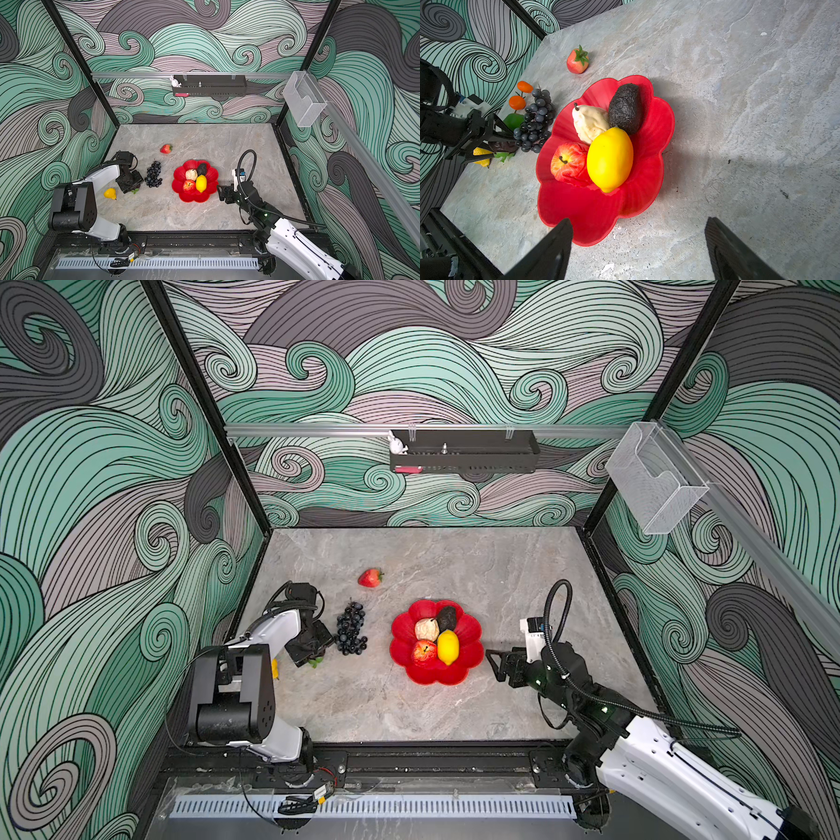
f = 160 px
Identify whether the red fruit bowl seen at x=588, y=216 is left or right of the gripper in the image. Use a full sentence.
Relative to my fingers, the red fruit bowl seen at x=588, y=216 is on my left.
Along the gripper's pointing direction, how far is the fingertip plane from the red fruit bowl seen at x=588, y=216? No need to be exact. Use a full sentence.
Ignoring sideways offset, the red fruit bowl seen at x=588, y=216 is ahead of the fingertips along the gripper's pointing direction by 0.09m.
